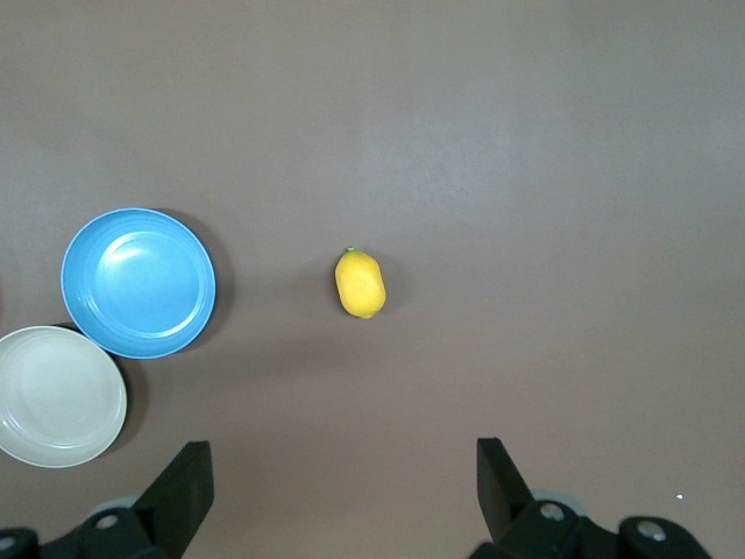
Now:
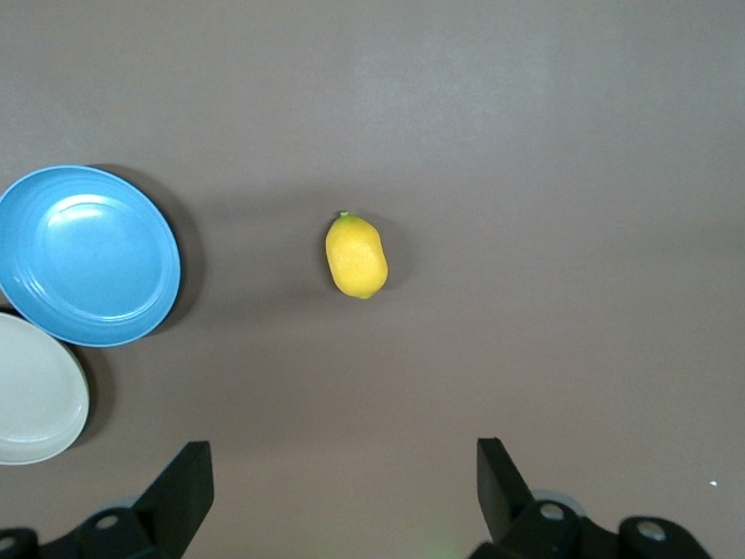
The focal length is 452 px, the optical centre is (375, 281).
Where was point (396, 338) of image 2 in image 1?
[392, 356]
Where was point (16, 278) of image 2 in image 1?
[79, 299]
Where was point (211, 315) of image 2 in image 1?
[236, 334]
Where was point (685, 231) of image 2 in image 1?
[629, 267]
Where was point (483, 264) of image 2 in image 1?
[465, 293]
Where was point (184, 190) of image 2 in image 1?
[222, 229]
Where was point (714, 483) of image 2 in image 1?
[680, 496]
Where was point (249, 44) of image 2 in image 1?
[280, 120]
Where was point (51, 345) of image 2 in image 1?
[99, 358]
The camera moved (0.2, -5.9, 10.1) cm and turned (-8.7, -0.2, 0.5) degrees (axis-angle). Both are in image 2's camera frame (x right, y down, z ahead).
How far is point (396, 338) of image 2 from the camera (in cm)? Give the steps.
Same point in image 1: (392, 356)
Lens distortion: small
Corrected for the turn = (392, 356) rotated by (8.7, 0.2, -0.5) degrees = (394, 287)
Parallax in y = 287 - 338 = -51 px
Pixels from centre = 287 - 281 = 6 px
Depth = (focal length × move down - pixels from centre × move ahead) / parallax = (452 × (-5.9) - 6 × 10.1) / (-51) = (-2666.8 - 60.6) / (-51) = -2727.4 / (-51) = 53.5 cm
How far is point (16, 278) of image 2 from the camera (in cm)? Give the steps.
Same point in image 1: (79, 299)
Lens distortion: small
Corrected for the turn = (79, 299) rotated by (8.7, 0.2, -0.5) degrees = (80, 233)
Parallax in x = 80 - 16 = 64 px
Pixels from centre = 80 - 375 = -295 px
Depth = (focal length × move right - pixels from centre × move ahead) / parallax = (452 × 0.2 - (-295) × 10.1) / 64 = (90.4 - (-2979.5)) / 64 = 3069.9 / 64 = 48.0 cm
